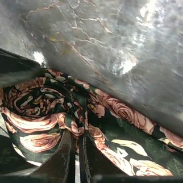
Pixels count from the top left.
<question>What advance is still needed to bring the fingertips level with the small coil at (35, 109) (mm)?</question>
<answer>7 mm</answer>
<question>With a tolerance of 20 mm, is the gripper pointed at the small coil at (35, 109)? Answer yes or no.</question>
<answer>no</answer>
